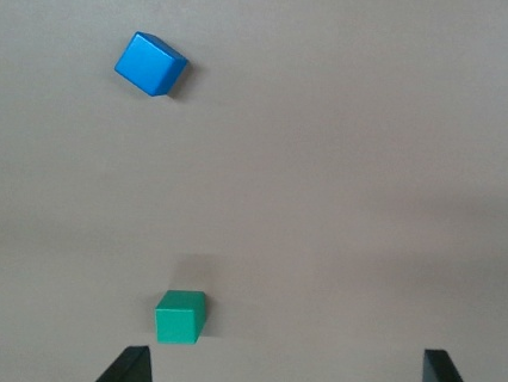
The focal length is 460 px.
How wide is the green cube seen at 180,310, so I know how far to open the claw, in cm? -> It measures about 6.2 cm.
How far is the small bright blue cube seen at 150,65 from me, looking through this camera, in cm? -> Approximately 48.8 cm.
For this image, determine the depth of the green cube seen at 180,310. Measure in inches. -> Its depth is about 22.5 in.
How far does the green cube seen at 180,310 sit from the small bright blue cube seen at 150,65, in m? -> Estimated: 0.294 m.
